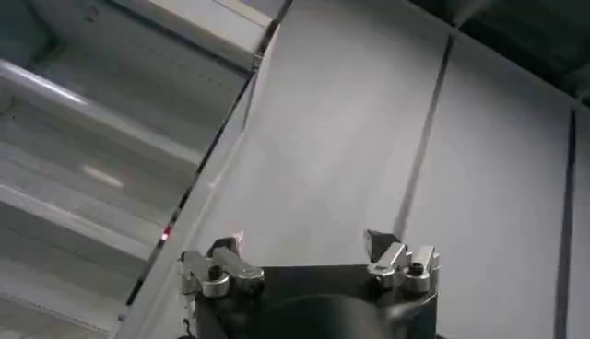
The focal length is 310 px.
Compute the depth of the spot at (294, 52) in camera coordinates. No need to be exact.

1.9 m

how far is it the spot at (294, 52) to the spot at (548, 183)
No need to be exact.

2.0 m

Find the real distance, not the image one, between the spot at (446, 136) and the spot at (452, 241). No need to be exact.

0.7 m

Measure the straight-line distance from the spot at (544, 187) to the spot at (383, 36). No need to be exact.

1.6 m

Is the spot at (548, 183) out past 1 m from the camera? Write 1 for yes and 0 for no.

1

In this picture, how far from the camera is the spot at (446, 136)? No need to be exact.

2.0 m

